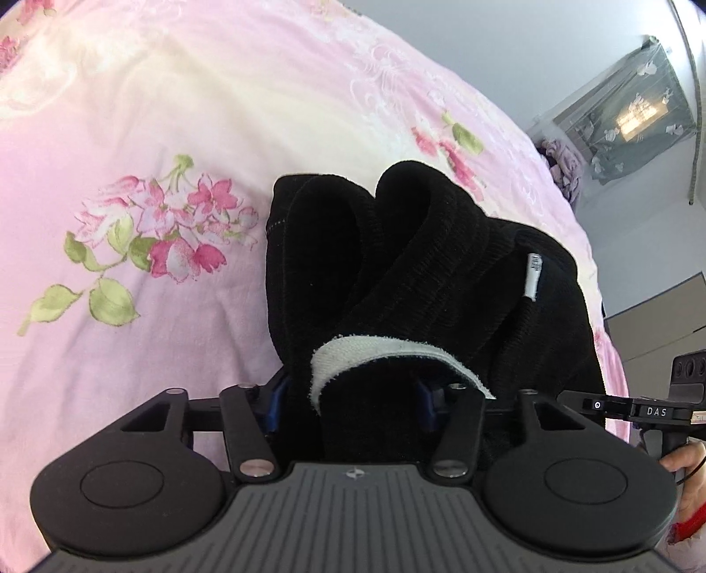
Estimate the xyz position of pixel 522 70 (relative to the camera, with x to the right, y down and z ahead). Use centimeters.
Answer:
(90.2, -120.4, 127.0)

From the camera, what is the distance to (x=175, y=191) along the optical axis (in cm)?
17.0

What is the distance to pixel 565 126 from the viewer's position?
5.075ft

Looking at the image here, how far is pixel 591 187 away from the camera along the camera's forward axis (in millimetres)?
1897

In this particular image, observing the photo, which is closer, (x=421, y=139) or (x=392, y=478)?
(x=392, y=478)

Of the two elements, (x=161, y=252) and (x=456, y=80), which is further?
(x=456, y=80)

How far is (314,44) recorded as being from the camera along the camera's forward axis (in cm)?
30.5

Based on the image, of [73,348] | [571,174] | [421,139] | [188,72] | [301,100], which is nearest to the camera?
[73,348]

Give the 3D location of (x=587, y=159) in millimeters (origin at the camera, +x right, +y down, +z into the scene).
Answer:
(1621, -952, 1709)

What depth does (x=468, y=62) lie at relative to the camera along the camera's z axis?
1.269 meters

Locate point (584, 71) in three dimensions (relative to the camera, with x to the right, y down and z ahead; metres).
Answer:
(1.298, -1.266, 1.165)

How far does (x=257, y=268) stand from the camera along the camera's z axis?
0.622ft

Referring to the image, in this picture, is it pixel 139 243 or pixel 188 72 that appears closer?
pixel 139 243

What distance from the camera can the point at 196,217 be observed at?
6.89 inches

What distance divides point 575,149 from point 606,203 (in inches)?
27.25

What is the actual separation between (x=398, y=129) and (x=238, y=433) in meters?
0.335

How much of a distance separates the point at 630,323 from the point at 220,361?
3.245 meters

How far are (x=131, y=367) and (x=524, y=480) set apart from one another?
162 mm

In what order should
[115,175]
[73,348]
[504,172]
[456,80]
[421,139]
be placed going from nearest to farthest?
[73,348], [115,175], [421,139], [504,172], [456,80]

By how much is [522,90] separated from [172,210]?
1.954m

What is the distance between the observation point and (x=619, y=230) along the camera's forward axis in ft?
7.284

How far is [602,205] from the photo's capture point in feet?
6.655

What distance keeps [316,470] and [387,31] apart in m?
0.662
